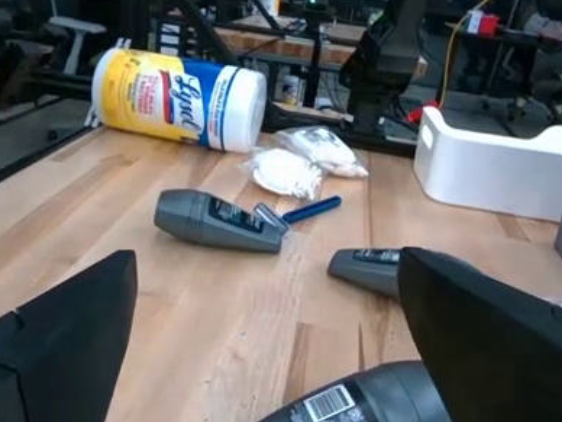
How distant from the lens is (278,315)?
0.35m

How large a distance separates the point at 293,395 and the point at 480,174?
366 millimetres

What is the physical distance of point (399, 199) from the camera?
564mm

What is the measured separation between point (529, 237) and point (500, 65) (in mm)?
3762

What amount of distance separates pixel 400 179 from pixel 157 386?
0.44 m

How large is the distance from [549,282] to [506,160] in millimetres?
145

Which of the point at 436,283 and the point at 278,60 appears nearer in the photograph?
the point at 436,283

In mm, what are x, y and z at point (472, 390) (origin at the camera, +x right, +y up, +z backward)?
(33, -31, -87)

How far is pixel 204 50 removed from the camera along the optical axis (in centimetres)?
70.4

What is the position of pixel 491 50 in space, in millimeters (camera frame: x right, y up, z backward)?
(1618, 1248, -3770)

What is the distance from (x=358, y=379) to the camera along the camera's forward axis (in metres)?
0.25

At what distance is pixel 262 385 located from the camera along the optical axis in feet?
0.94

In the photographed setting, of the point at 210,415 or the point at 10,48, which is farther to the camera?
the point at 10,48

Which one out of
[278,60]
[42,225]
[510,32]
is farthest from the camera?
[510,32]

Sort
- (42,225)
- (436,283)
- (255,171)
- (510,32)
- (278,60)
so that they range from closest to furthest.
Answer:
(436,283) → (42,225) → (255,171) → (278,60) → (510,32)

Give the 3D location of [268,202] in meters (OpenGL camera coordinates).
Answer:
(-0.014, 0.010, -0.504)

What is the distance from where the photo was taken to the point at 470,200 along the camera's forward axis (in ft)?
1.84

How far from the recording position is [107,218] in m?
0.42

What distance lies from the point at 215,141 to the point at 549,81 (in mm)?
356

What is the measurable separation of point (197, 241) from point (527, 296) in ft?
1.09

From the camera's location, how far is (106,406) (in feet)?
0.28

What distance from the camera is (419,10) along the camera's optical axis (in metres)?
0.60

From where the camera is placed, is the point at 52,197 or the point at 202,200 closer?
the point at 202,200
